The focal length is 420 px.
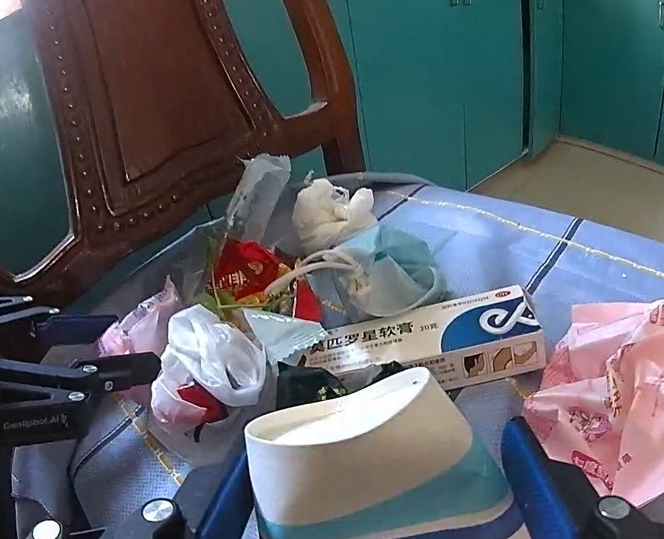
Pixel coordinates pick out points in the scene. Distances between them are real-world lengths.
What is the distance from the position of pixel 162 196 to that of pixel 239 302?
138 mm

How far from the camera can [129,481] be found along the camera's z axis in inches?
8.18

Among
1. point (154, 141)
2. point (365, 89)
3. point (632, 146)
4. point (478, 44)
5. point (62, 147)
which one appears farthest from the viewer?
point (632, 146)

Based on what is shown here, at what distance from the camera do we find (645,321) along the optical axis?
15.3 centimetres

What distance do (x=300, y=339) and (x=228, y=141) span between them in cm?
23.8

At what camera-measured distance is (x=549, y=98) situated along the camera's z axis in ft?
4.43

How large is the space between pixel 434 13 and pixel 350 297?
900 millimetres

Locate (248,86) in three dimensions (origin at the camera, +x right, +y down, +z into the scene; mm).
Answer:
(-79, -167, 354)

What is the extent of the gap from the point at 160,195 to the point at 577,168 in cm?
148.3

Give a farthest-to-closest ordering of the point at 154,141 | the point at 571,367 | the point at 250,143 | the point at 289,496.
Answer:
the point at 250,143 > the point at 154,141 > the point at 571,367 > the point at 289,496

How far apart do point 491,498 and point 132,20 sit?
38.1 cm

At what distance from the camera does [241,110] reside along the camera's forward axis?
35.7 centimetres

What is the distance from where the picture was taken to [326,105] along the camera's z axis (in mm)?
415

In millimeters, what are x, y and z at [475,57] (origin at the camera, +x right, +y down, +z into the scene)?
(367, -590, 1003)

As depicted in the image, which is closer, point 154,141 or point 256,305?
point 256,305

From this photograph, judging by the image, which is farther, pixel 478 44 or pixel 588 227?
pixel 478 44

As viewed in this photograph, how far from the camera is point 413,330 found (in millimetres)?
228

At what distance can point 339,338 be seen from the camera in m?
0.24

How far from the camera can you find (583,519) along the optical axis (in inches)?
2.40

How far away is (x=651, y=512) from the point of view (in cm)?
12.6

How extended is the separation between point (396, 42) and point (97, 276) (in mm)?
784

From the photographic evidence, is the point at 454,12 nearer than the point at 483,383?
No

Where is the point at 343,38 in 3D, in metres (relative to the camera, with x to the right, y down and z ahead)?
(0.008, -0.447, 0.729)
